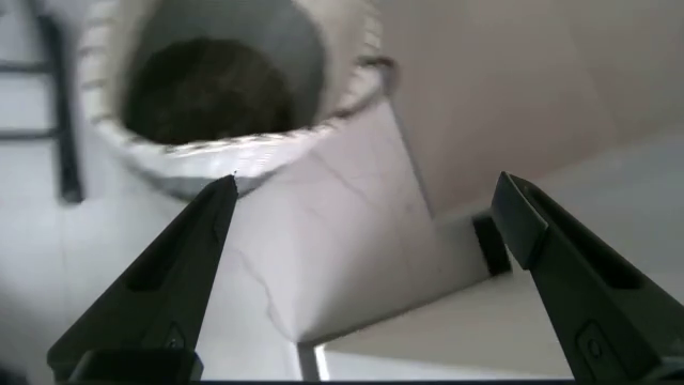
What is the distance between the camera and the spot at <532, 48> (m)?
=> 0.871 metres
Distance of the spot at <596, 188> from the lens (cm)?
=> 85.6 centimetres
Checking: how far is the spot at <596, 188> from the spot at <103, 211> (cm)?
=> 112.6 centimetres
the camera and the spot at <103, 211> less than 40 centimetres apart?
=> Nope
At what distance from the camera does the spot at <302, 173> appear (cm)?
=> 93.5 centimetres
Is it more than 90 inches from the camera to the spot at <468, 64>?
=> Nope
